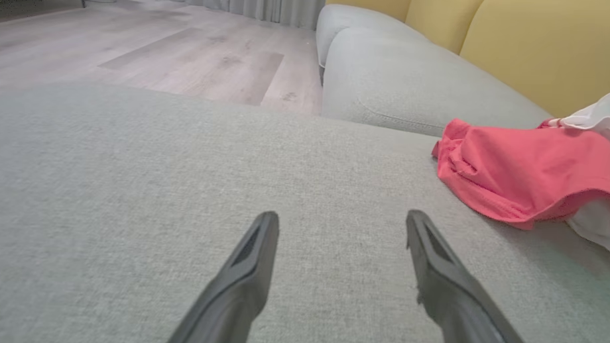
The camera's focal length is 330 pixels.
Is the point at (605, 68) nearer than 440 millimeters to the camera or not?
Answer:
no
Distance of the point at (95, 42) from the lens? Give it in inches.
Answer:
71.9 inches.
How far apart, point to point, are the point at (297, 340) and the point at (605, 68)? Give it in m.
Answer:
Looks like 0.961 meters.
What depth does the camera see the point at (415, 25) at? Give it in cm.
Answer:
Estimated at 223.6 centimeters.
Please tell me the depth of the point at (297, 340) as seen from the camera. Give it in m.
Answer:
The depth is 0.149 meters.
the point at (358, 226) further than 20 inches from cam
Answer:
no
